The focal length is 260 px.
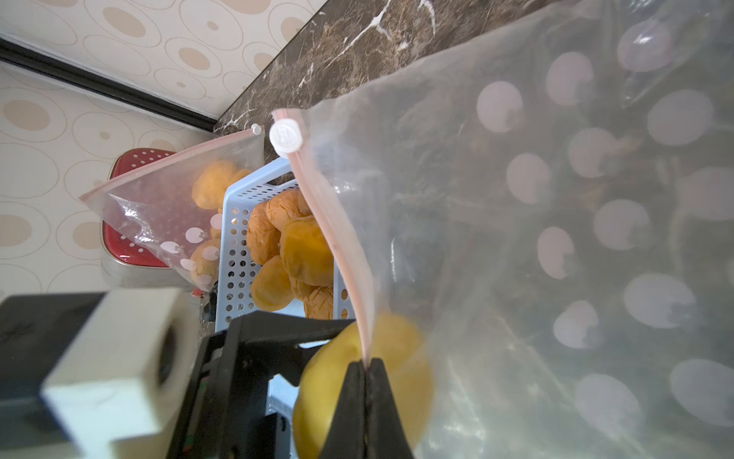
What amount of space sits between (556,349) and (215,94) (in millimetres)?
816

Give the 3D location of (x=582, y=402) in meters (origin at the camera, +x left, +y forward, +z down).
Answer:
(-0.136, 0.160, 0.102)

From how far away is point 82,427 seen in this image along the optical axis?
6.4cm

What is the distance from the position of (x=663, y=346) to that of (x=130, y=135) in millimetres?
952

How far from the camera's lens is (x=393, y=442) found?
0.062 metres

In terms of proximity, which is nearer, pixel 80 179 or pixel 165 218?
pixel 165 218

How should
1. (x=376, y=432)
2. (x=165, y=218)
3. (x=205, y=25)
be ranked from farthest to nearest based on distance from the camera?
1. (x=205, y=25)
2. (x=165, y=218)
3. (x=376, y=432)

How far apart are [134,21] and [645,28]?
0.722 m

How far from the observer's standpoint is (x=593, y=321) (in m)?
0.160

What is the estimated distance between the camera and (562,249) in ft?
0.570

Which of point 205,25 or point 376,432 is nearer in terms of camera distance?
point 376,432

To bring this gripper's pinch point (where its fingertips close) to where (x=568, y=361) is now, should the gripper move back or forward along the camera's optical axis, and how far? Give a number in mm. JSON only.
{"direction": "forward", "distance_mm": 72}

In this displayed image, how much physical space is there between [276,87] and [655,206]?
53.2 cm

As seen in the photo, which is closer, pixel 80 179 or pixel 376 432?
pixel 376 432

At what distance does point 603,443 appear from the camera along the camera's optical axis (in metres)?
0.152

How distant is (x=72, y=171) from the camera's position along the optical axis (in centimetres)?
56.8

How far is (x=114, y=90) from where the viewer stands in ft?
2.007

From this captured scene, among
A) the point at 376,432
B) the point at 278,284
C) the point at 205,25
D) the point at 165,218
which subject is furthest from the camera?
the point at 205,25

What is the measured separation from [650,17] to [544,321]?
18.7 centimetres

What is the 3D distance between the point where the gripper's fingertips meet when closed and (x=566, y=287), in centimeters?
15.4

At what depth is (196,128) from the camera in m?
0.755

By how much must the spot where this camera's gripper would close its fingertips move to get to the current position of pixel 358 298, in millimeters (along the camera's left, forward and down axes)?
(4, 4, -25)

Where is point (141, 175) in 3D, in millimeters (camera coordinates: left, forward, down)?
(306, 348, -67)

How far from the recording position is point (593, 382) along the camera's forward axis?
15.8cm

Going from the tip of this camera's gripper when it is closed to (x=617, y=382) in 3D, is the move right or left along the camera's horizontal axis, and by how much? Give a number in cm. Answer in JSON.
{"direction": "right", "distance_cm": 14.8}

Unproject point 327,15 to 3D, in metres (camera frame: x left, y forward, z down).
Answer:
(0.060, 0.395, -0.305)

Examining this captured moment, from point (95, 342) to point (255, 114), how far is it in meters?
0.564
